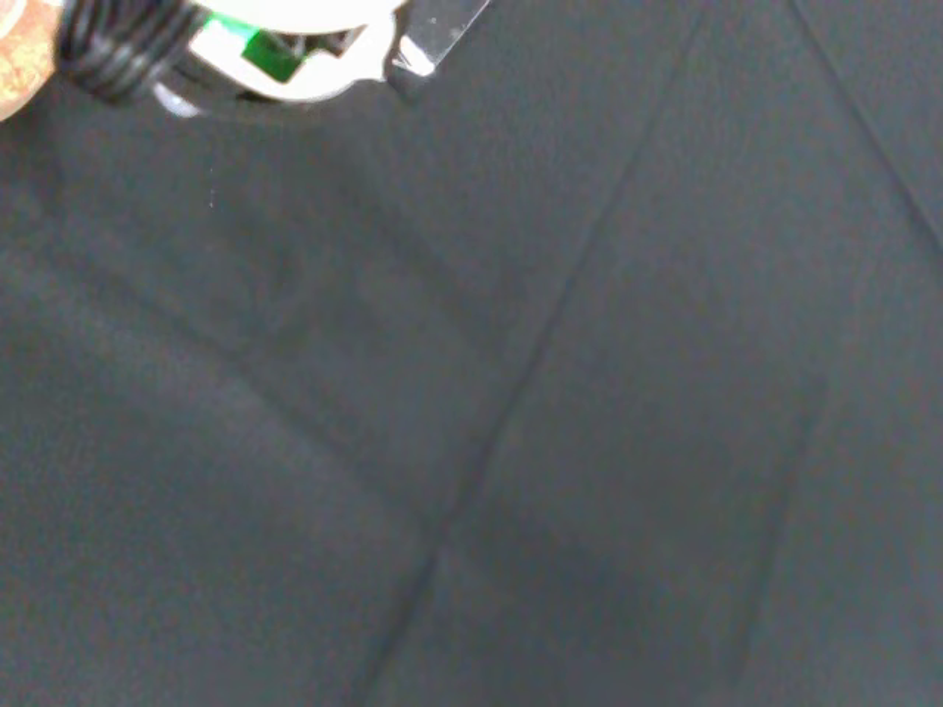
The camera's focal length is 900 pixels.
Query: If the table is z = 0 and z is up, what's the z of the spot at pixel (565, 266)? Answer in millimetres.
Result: ~0 mm.
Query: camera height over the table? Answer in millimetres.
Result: ~307 mm.
